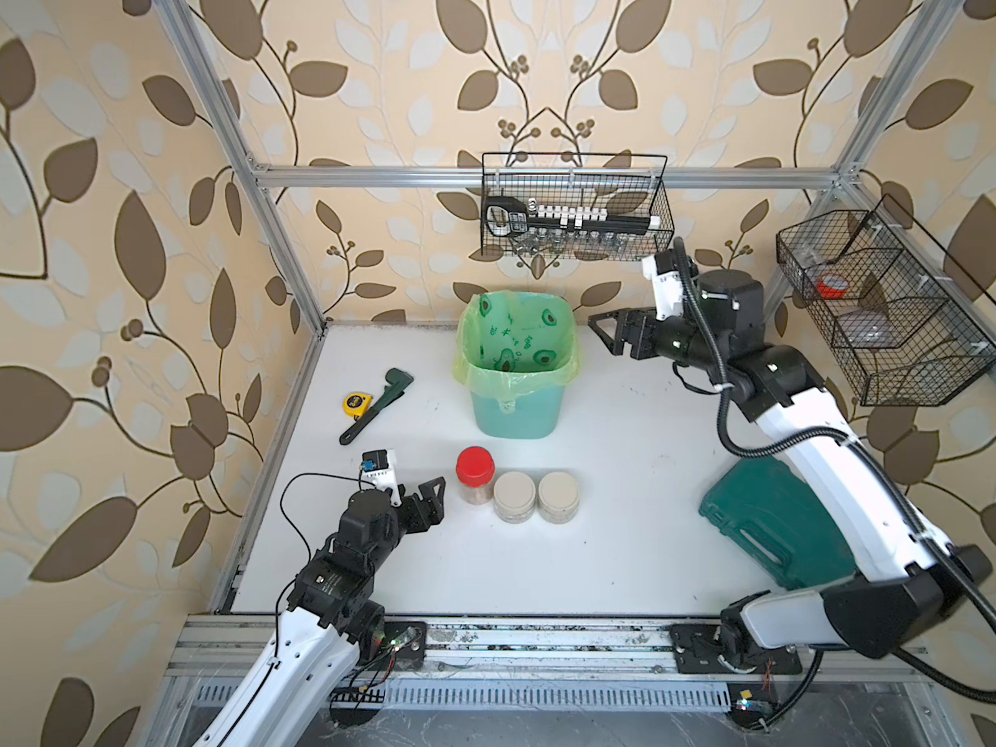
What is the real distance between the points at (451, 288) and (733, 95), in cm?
71.2
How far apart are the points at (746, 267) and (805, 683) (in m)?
0.840
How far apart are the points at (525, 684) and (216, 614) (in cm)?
57.3
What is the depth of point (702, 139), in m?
0.886
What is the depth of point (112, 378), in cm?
63.4
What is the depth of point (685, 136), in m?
0.883
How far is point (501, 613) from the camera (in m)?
0.796
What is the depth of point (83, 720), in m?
0.605
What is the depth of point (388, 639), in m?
0.751
